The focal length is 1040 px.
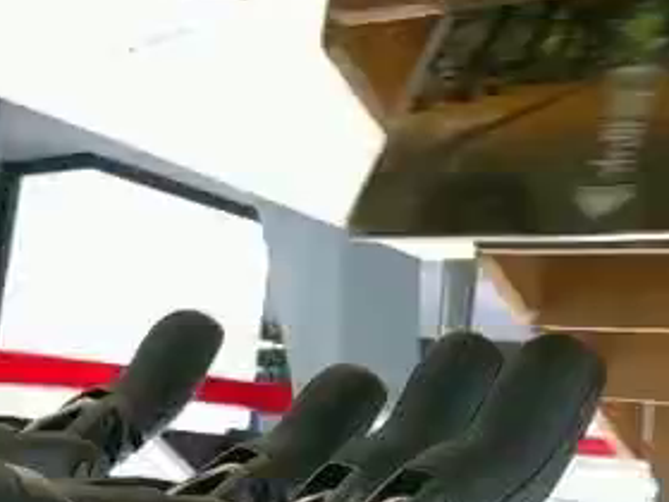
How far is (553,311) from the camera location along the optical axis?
182mm

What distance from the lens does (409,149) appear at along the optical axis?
110 mm

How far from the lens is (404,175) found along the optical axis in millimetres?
107

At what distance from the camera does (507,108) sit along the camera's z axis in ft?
0.353

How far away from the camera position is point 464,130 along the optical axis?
4.25 inches
